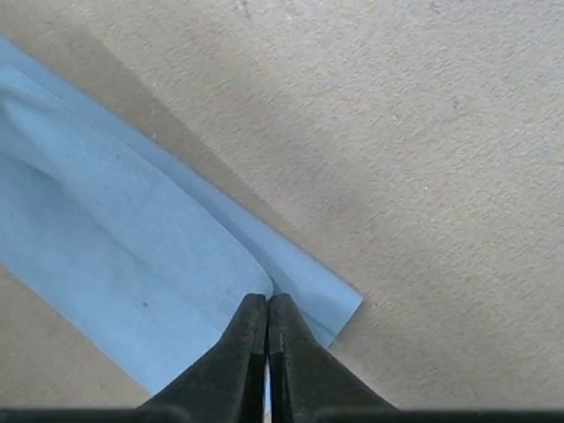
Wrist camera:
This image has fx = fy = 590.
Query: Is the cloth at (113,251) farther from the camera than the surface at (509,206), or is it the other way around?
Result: cloth at (113,251)
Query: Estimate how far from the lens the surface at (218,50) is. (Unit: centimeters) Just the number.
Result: 16.7
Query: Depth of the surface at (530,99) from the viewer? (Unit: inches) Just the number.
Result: 5.9
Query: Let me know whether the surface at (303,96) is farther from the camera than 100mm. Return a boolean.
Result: True
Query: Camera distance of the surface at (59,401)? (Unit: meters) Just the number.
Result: 0.200
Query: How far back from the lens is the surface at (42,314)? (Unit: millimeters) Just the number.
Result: 197
